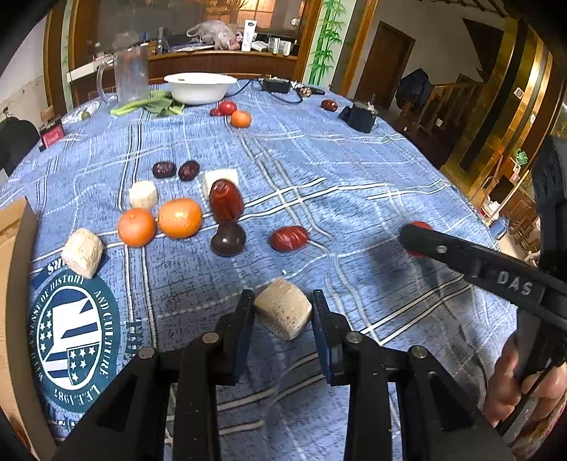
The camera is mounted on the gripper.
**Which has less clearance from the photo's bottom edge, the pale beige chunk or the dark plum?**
the pale beige chunk

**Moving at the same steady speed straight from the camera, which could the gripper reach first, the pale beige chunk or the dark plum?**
the pale beige chunk

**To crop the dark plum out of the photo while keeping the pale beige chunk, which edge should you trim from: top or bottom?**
top

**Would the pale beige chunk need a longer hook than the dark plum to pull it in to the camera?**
no

